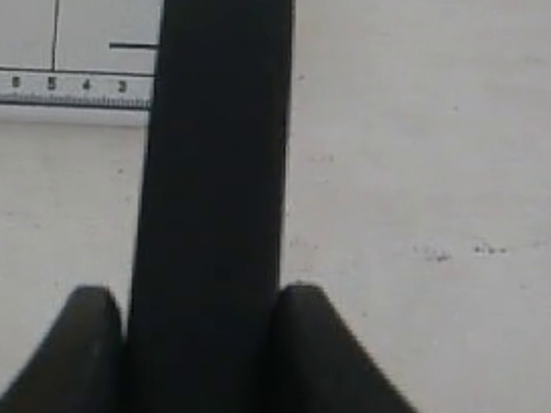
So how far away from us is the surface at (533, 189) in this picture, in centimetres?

Roughly 31 centimetres.

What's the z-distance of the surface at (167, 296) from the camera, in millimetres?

Roughly 106 millimetres.

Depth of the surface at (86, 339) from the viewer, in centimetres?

Roughly 10 centimetres.

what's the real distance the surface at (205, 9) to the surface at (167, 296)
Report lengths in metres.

Roughly 0.03 metres.

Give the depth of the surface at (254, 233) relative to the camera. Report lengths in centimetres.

Roughly 11 centimetres.

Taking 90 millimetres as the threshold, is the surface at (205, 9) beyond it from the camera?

Yes.

